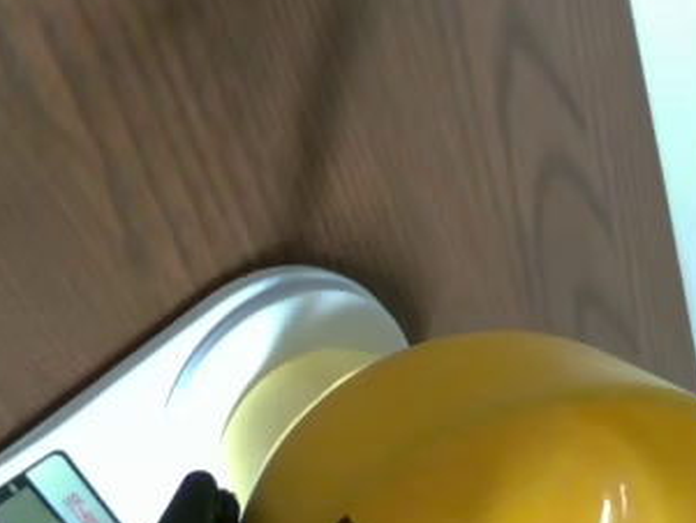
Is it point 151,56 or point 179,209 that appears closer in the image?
point 151,56

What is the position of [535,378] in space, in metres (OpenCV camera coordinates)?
(0.020, 0.013, 0.087)

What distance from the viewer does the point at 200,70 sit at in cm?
30.8

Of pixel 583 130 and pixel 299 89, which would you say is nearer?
pixel 299 89

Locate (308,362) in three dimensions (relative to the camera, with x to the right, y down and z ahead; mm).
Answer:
(-18, 43, 326)

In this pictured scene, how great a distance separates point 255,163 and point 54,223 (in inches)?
3.74

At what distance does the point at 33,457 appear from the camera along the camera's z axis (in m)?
0.28

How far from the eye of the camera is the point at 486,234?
1.485 ft

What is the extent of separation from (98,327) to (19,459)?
6.1 centimetres

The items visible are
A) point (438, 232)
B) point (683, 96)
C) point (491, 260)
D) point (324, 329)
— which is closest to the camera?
point (324, 329)

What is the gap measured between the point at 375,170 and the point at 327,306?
0.08m

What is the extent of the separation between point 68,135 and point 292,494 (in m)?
0.24

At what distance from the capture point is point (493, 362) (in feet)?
0.30

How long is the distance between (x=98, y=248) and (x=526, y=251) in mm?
277

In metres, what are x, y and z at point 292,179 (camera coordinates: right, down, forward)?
(-0.027, -0.039, 0.352)

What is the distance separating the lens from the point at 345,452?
0.08 metres

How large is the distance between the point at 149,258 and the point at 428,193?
164 mm

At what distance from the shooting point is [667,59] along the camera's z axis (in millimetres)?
494

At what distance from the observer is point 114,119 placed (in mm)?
290

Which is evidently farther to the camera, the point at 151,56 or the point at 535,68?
the point at 535,68

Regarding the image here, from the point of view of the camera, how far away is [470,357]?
93 mm

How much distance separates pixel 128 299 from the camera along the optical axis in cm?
31.4

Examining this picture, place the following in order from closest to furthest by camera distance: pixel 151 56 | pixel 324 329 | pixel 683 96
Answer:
1. pixel 151 56
2. pixel 324 329
3. pixel 683 96
